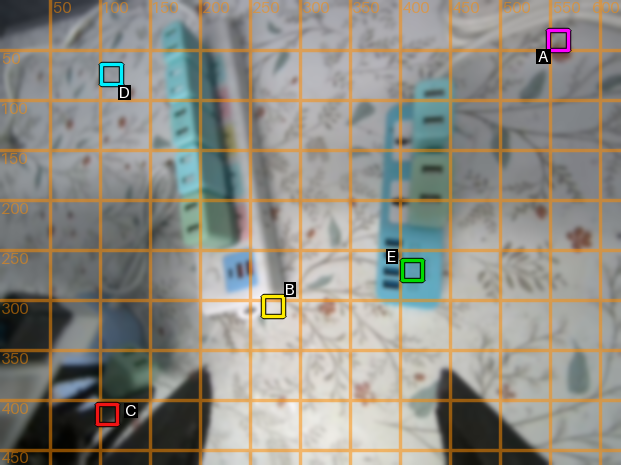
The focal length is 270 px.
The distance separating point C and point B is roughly 0.147 metres.
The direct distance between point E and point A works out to 0.228 metres.
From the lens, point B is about 0.278 metres away.
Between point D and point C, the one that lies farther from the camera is point D.
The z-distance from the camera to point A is 0.223 metres.
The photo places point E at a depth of 0.210 metres.
